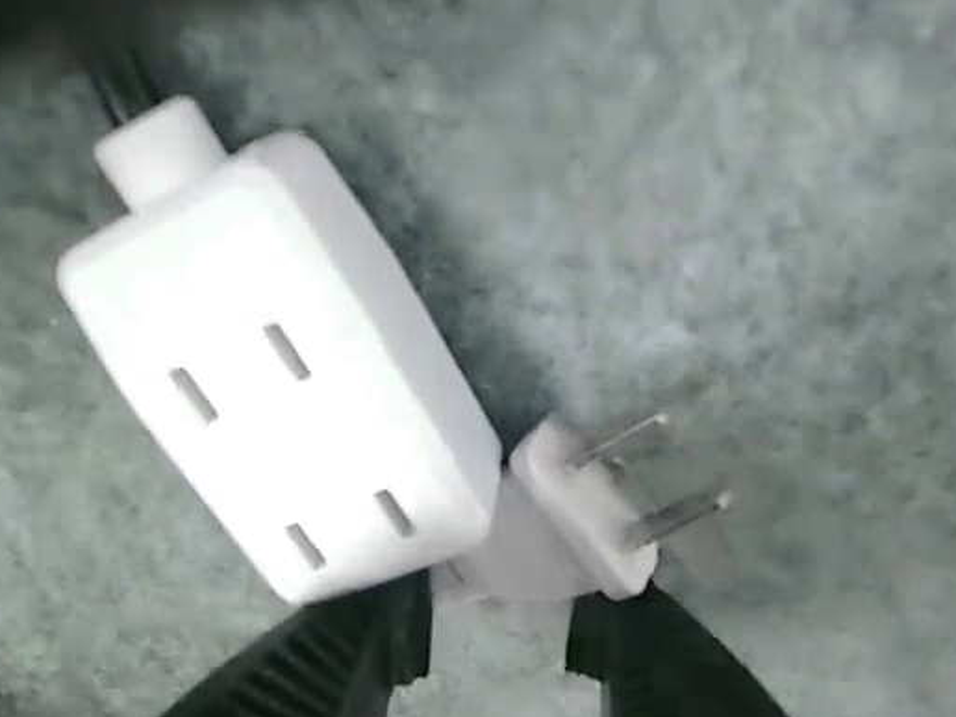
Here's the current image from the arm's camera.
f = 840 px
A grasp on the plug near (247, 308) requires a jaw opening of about 3.5 centimeters.
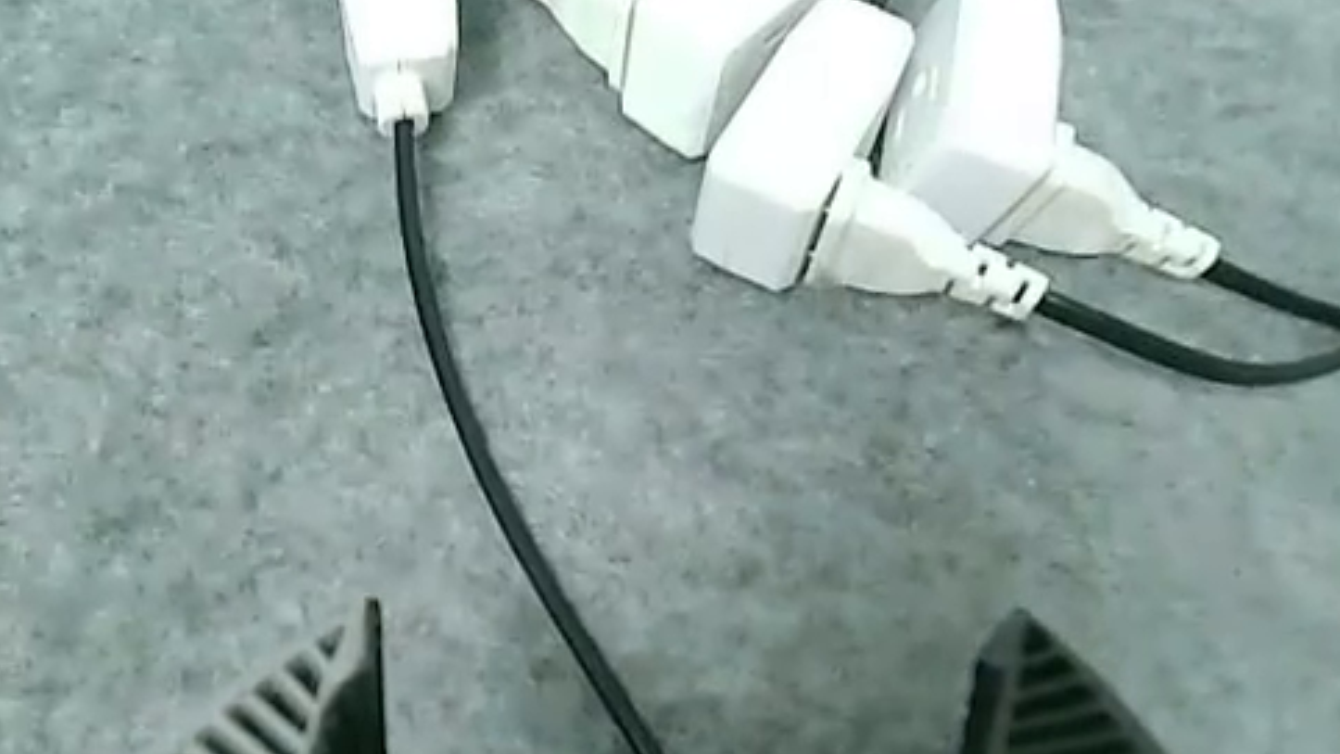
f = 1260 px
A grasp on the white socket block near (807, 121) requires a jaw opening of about 1.8 centimeters.
